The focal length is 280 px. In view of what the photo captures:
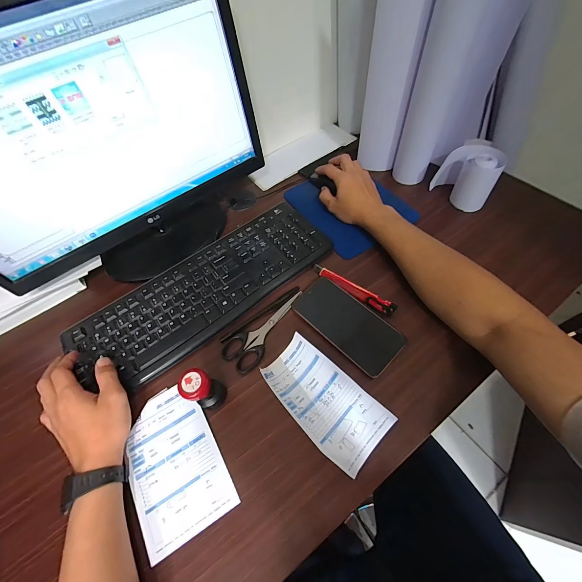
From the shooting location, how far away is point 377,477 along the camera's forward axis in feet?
1.053

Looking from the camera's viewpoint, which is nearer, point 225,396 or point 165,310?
point 225,396

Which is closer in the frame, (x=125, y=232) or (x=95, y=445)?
(x=95, y=445)

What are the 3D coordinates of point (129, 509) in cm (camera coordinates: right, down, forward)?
(-18.3, 24.8, 31.5)

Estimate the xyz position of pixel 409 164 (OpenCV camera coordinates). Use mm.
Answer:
(230, -247, 539)

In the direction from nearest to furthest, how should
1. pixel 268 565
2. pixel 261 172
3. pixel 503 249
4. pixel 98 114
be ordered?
pixel 268 565 → pixel 98 114 → pixel 503 249 → pixel 261 172

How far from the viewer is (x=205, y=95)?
387 millimetres

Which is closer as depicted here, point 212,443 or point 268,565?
point 268,565

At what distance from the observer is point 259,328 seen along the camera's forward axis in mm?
420

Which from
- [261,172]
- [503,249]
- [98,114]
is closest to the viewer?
[98,114]

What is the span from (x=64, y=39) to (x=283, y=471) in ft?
1.709

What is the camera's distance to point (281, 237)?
0.492 meters

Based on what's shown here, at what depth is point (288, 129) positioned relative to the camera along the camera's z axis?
629 mm

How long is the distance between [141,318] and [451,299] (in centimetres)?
45.1

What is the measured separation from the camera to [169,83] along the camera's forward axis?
35.3 cm

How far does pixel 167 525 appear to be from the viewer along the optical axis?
12.20 inches

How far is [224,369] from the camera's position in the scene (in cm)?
39.4

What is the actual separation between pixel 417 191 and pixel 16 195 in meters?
0.629

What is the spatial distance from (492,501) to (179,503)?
1.056 metres

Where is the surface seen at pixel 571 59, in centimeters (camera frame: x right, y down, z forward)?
(50.6, -41.7, 49.9)

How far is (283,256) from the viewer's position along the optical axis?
47.1 centimetres

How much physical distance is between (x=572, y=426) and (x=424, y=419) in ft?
0.462

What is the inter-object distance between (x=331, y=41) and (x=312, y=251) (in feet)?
1.396
